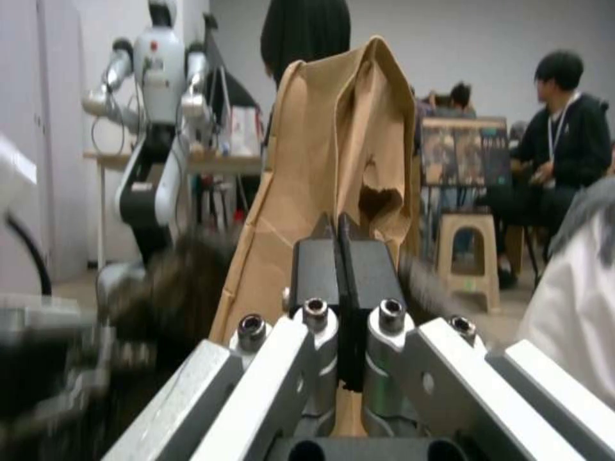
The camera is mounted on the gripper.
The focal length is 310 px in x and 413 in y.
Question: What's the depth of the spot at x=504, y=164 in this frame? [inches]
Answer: Roughly 55.7in.

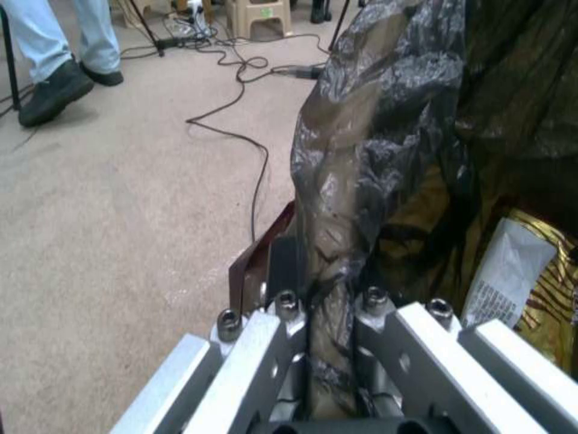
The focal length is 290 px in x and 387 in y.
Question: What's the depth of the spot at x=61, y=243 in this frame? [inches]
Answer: Roughly 30.3in.

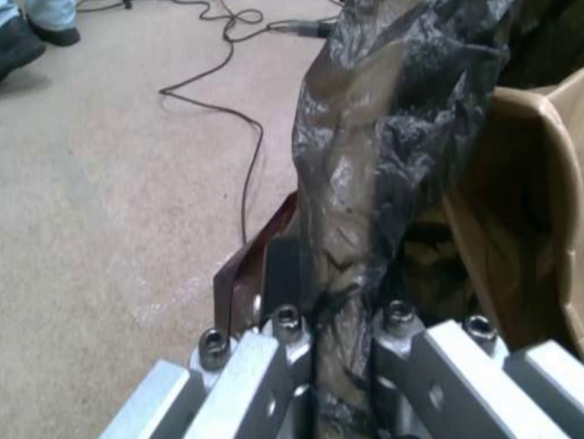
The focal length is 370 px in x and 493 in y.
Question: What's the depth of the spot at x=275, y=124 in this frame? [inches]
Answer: Roughly 42.9in.

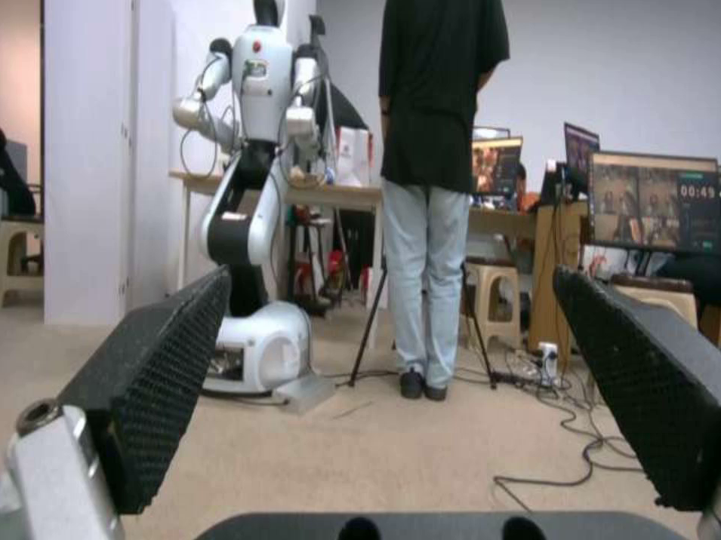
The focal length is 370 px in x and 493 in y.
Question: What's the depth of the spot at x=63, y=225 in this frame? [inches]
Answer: Roughly 84.2in.

